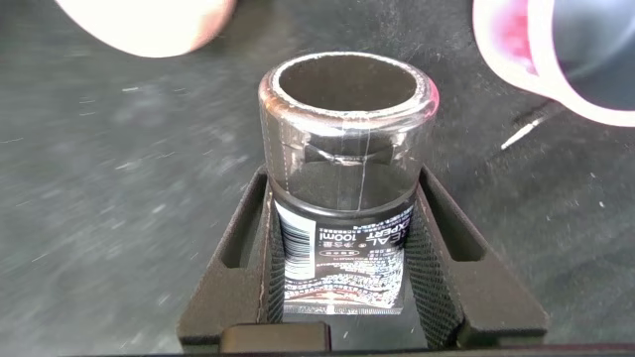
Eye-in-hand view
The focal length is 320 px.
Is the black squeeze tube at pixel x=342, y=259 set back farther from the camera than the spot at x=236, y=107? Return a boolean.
false

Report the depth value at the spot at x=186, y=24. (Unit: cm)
approx. 11.6 cm

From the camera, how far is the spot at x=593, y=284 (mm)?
approx. 204 mm

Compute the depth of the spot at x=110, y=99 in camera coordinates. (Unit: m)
approx. 0.167 m

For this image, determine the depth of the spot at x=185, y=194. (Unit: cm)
approx. 18.9 cm

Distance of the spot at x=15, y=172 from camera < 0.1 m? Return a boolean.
false

